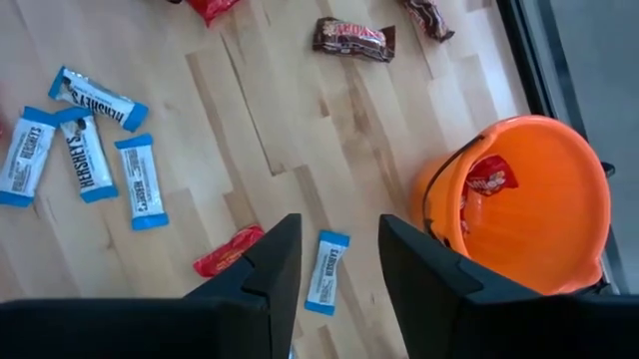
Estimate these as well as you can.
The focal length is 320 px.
3D dist pixel column 156, row 57 to pixel column 501, row 190: 417 mm
camera range to the light-blue bar at pixel column 324, row 269: 361 mm
true distance the orange bucket at pixel column 519, row 208 to the light-blue bar at pixel column 324, row 269: 235 mm
pixel column 156, row 57 range from camera: 340 mm
depth to the orange bucket at pixel column 519, row 208: 373 mm
pixel column 262, row 169 distance from viewpoint: 363 mm
depth of pixel column 368, row 62: 390 mm
est. distance pixel column 142, row 190 to pixel column 262, row 169: 123 mm
